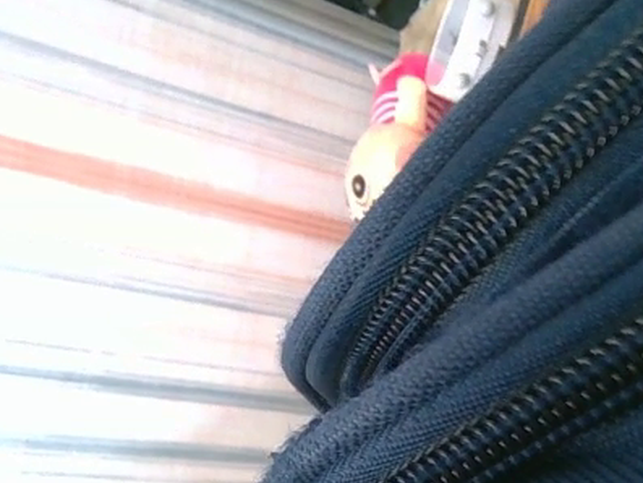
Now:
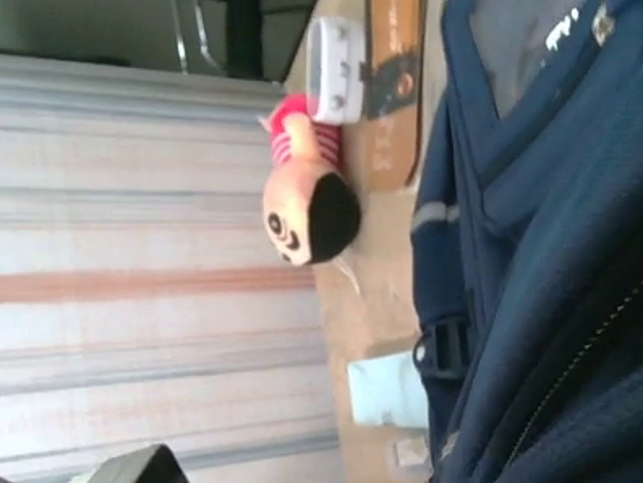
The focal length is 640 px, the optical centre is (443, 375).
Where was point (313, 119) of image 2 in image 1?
[430, 88]
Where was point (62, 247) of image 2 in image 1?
[126, 136]
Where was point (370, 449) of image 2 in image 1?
hidden
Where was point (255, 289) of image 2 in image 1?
[309, 235]
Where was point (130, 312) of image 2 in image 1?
[177, 223]
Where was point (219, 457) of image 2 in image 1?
[226, 397]
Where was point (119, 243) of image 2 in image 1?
[184, 149]
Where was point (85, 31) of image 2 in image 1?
out of view
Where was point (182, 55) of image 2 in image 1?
out of view
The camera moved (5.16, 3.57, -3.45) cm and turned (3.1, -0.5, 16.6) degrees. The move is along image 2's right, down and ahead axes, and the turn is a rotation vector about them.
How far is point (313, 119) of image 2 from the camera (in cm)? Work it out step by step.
Match in image 1: (430, 88)
Lens distortion: small
With the camera's turn undone = (430, 88) rotated by (-3.1, 0.5, -16.6) degrees = (361, 143)
Parallax in x = 361 − 313 = 48 px
Pixels from centre = 361 − 443 = -82 px
Depth = (focal length × move right − pixels from centre × move ahead) / parallax = (640 × 5.16 − (-82) × (-3.45)) / 48 = (3302.4 − 282.9) / 48 = 3019.5 / 48 = 62.9 cm
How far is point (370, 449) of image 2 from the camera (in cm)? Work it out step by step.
Match in image 1: hidden, so can't triangulate
Depth ≈ 70.6 cm
